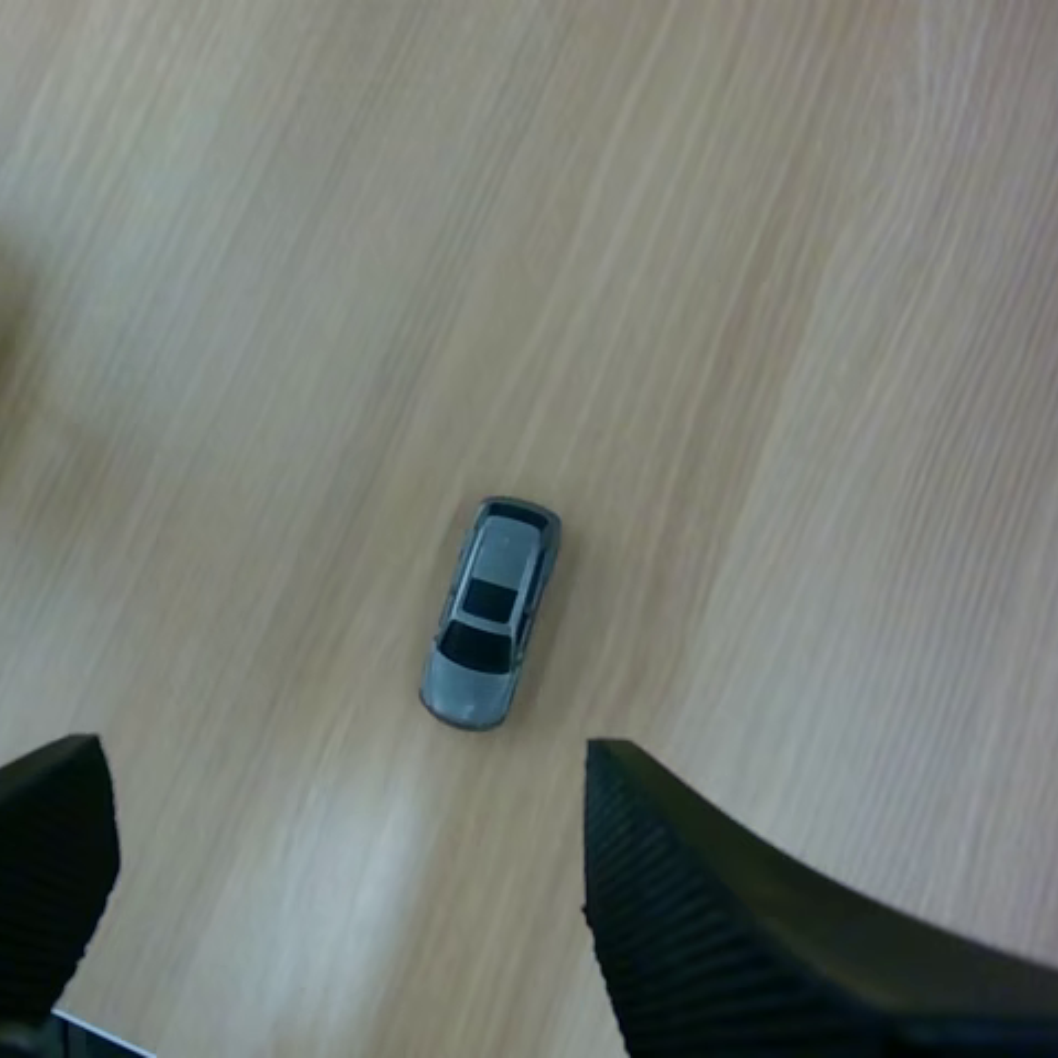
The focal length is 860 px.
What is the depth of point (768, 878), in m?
0.08
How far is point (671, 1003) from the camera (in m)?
0.08
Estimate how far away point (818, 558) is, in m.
0.26
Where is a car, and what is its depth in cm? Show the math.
Pixel: (514, 538)
Opposite edges: (455, 726), (525, 501)
Size in the image = √((525 - 455)² + (726 - 501)²) = 236 px
True size ≈ 6.9 cm
Distance = focal length · true size / size in the image = 860 · 6.9 / 236 = 25.1 cm
